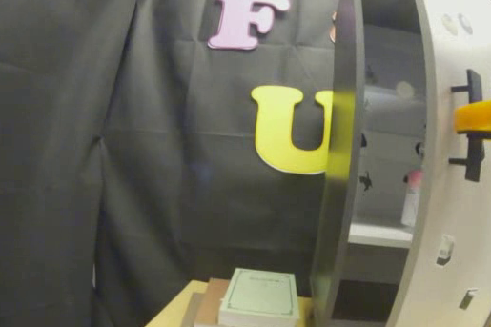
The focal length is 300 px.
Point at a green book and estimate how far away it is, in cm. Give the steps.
Location: (262, 295)
Edges: (225, 296), (297, 304)
Size in the image = sqrt((297 - 225)^2 + (304 - 296)^2) = 72 px
True size: about 16.9 cm
Distance = focal length * true size / size in the image = 300 * 16.9 / 72 = 70.4 cm
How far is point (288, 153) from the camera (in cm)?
93.4
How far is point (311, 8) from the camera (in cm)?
89.0
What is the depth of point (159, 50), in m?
0.96
